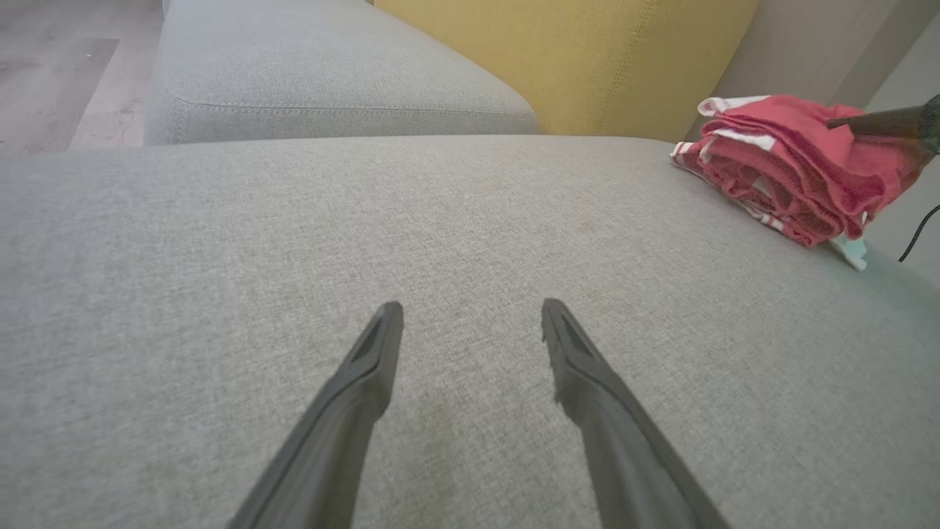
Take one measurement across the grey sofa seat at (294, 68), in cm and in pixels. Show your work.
Physical size ~ 50.1 cm
Endpoints: (154, 72), (474, 63)
Size in pixels = sqrt((474 - 154)**2 + (72 - 63)**2) = 320 px
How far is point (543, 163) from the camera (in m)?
0.30
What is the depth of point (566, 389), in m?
0.08
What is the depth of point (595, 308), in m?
0.17
